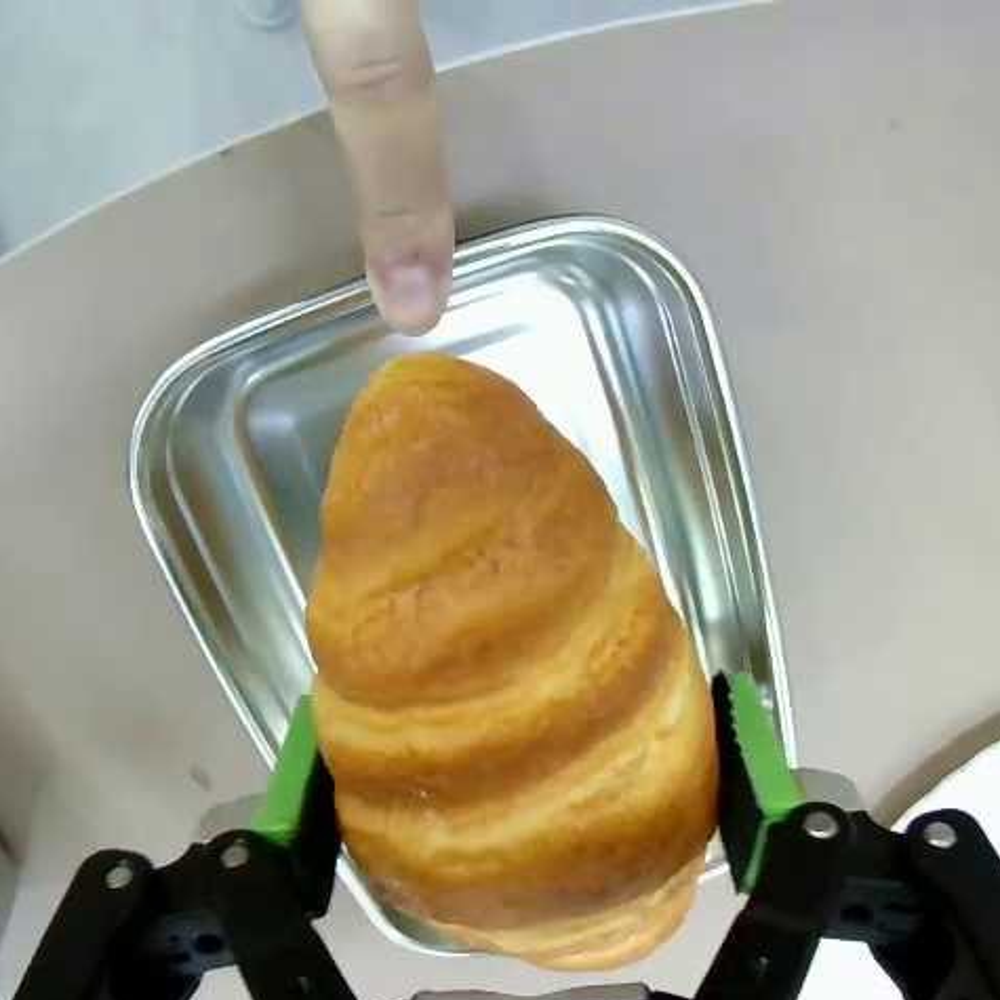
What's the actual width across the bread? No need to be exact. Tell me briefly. Roughly 6 centimeters.
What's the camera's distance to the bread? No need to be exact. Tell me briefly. Roughly 10 centimeters.
